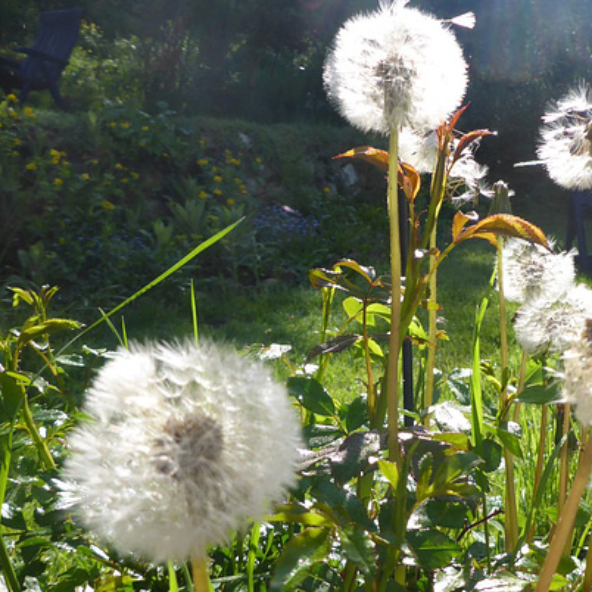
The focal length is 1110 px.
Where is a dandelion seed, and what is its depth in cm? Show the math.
Pixel: (178, 449)
Endpoints: (69, 505), (284, 390)
Span in pixels = sqrt((284 - 69)^2 + (505 - 390)^2) = 244 px
Actual span: about 5.4 cm
Depth = focal length * actual span / span in pixels = 1110 * 5.4 / 244 = 24.6 cm
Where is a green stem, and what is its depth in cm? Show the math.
Pixel: (393, 301)
Endpoints: (393, 127), (393, 460)
Span in pixels = 460 - 127 = 333 px
Actual span: about 9.6 cm
Depth = focal length * actual span / span in pixels = 1110 * 9.6 / 333 = 32.0 cm
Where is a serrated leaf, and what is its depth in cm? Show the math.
Pixel: (502, 230)
Endpoints: (452, 230), (542, 231)
Span in pixels = sqrt((542 - 452)^2 + (231 - 230)^2) = 90 px
Actual span: about 2.6 cm
Depth = focal length * actual span / span in pixels = 1110 * 2.6 / 90 = 32.1 cm
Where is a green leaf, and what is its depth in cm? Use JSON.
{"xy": [296, 563], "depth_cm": 27.8}
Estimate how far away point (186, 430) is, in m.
0.244
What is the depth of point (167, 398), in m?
0.250
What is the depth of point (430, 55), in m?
0.335
